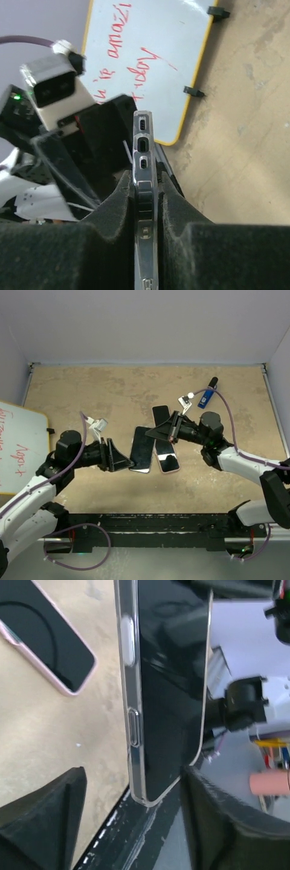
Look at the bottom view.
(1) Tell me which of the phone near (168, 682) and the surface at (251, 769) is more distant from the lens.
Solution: surface at (251, 769)
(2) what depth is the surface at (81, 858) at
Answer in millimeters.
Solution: 296
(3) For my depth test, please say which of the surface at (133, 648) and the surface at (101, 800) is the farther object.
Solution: surface at (101, 800)
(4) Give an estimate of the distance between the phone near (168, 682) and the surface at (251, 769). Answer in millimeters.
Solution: 749
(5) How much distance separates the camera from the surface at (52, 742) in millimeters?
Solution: 292
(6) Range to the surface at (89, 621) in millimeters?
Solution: 367
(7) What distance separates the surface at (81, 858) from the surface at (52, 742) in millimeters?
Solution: 137
